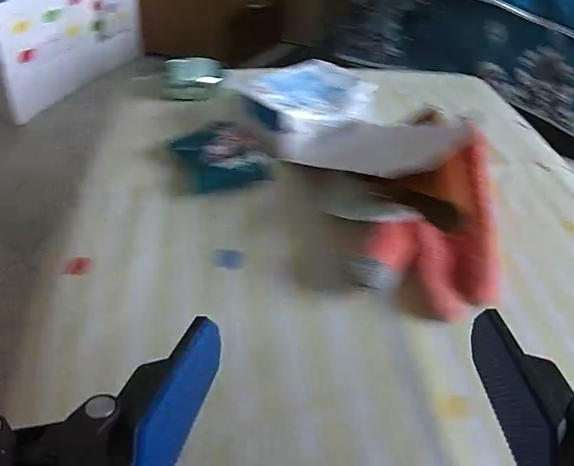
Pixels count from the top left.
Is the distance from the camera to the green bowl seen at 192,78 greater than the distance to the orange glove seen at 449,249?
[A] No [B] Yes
B

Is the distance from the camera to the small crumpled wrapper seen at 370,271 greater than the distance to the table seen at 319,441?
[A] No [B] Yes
B

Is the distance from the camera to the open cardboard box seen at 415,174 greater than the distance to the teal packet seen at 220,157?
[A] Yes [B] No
B

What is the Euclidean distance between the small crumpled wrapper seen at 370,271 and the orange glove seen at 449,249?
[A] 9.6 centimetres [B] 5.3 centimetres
B

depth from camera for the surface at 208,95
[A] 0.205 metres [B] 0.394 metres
B

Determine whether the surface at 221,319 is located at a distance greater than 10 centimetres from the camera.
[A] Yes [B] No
A

